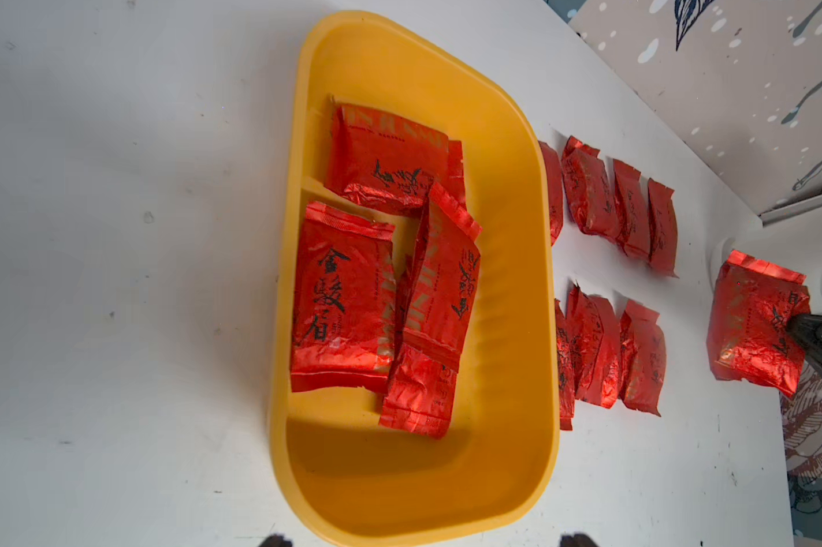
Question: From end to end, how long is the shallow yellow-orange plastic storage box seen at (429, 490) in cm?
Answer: approximately 24.6 centimeters

